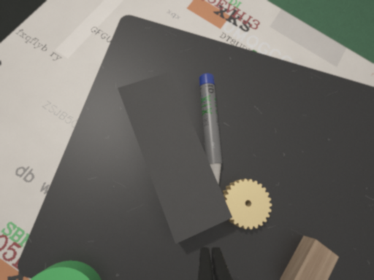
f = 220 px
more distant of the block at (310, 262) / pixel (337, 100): pixel (337, 100)
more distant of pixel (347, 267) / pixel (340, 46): pixel (340, 46)
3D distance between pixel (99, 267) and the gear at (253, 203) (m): 0.153
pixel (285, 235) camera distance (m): 0.225
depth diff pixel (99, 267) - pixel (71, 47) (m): -0.051
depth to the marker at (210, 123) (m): 0.230
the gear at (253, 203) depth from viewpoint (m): 0.213
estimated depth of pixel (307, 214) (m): 0.233
